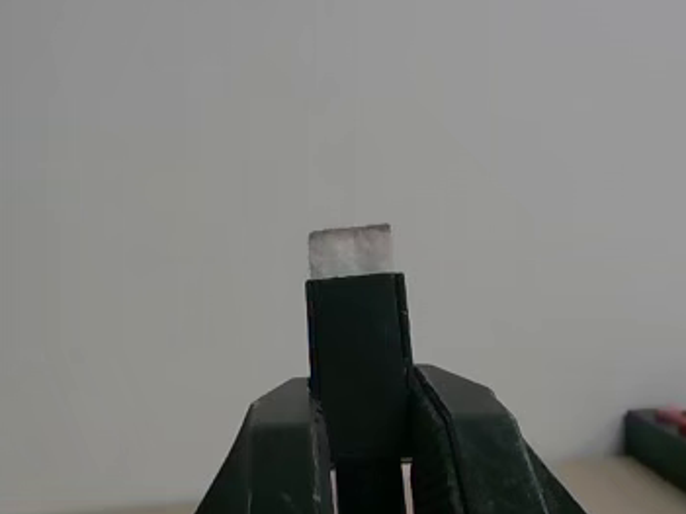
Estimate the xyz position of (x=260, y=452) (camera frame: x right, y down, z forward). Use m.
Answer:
(-0.008, 0.020, 0.077)

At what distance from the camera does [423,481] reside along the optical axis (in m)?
0.086

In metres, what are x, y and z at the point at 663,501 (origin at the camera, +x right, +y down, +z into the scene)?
(0.238, 0.183, 0.573)

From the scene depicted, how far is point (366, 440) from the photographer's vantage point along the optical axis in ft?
0.316

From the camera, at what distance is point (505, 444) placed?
0.256 feet

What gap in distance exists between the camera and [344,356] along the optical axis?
0.322 ft

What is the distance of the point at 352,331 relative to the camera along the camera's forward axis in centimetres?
9.9

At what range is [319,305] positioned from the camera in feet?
0.323

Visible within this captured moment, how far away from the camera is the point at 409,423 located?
97 mm

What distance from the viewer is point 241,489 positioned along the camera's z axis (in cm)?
7.1

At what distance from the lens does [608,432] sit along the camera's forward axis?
684 mm
